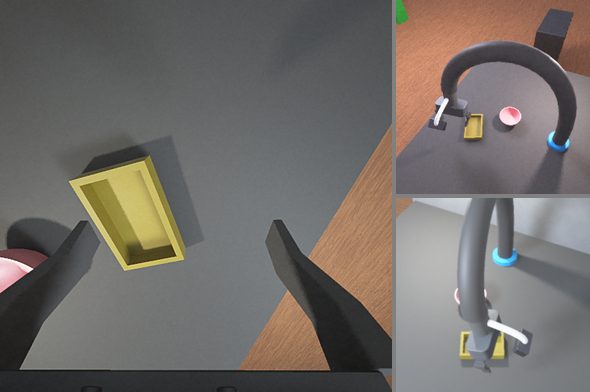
Q1. Quick one: depth of the tray located at 132,213 (cm)? A rough figure will do. Tell me briefly.
A1. Around 22cm.

Q2. Next: the point at 79,348 or the point at 28,120, which is closer to the camera? Tell me briefly.
A2. Looks like the point at 28,120.

Q3. From where this photo was taken, how far away is the point at 346,236 (cm)? A rough figure will do. Tell me briefly.
A3. Estimated at 131cm.

Q4. Tell me the distance from the camera to the point at 208,232. I need it in cm. A rough figure will do. Answer in a sentence.
A4. It's 23cm away.

Q5. Please compute the straight-line distance between the tray located at 132,213 and the point at 159,67. I need it in cm. A rough figure will do. Tell me briefly.
A5. ~15cm

